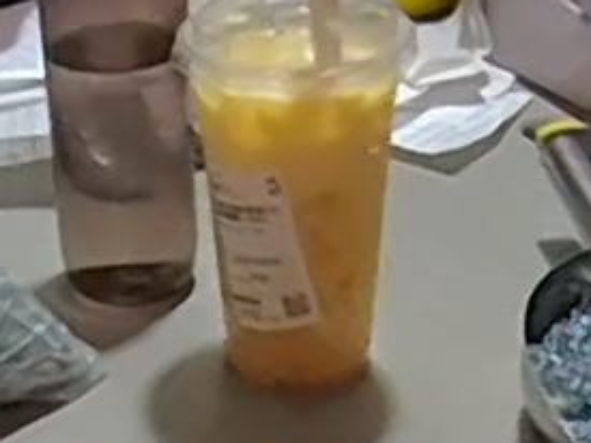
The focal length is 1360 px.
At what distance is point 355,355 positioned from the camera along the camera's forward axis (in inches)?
22.95

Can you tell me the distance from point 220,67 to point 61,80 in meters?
0.125

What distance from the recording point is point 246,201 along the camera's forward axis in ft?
1.764

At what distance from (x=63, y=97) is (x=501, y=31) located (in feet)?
1.145

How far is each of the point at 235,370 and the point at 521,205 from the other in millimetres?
215

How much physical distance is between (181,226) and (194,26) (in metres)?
0.150

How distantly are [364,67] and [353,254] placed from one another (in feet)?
0.274

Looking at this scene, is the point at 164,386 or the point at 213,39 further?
the point at 164,386

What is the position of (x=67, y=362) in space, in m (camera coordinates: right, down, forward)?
(-0.096, 0.060, 0.572)

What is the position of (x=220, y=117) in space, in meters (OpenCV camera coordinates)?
(-0.029, -0.040, 0.522)

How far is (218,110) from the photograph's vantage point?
522 millimetres

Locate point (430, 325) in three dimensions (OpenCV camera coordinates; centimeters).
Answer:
(6.1, 4.7, 63.3)

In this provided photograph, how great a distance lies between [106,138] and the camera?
627 mm

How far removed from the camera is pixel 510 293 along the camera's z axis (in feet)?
2.176

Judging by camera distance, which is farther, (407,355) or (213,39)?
(407,355)

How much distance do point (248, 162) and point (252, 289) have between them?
0.194ft

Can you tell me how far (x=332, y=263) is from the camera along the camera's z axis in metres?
0.552

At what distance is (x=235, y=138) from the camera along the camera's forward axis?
52.3 cm

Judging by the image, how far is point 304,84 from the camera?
0.502m

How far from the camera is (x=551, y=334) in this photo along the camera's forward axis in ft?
1.878
